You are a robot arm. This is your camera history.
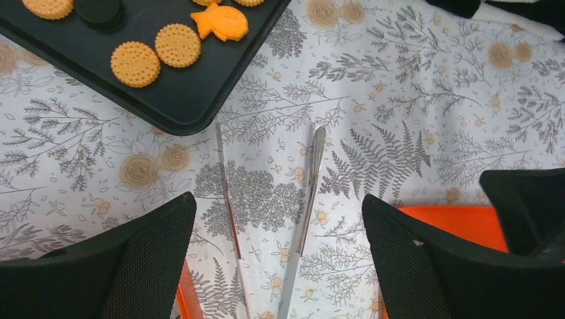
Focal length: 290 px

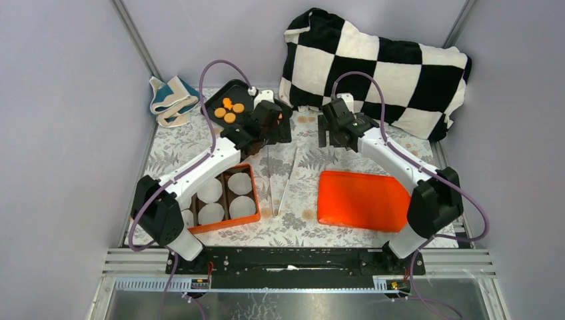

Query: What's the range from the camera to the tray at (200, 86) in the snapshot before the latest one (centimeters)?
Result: 32.2 cm.
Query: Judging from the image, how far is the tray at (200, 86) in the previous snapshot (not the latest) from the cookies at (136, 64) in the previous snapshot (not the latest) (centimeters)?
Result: 6.9 cm.
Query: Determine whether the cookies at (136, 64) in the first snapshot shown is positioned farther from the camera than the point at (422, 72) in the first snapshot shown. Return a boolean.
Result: False
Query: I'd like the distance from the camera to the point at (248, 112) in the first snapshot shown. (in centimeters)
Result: 33.4 cm.
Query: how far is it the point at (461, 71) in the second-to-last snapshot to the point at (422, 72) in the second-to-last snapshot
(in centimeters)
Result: 6.0 cm.
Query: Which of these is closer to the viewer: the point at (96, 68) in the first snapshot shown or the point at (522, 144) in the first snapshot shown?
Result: The point at (96, 68) in the first snapshot shown.
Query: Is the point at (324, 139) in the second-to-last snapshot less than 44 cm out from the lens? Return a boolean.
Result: True
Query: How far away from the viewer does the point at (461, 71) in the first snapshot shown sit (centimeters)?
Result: 38.7 cm.
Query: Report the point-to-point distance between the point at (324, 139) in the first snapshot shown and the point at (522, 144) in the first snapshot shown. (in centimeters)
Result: 29.2 cm.
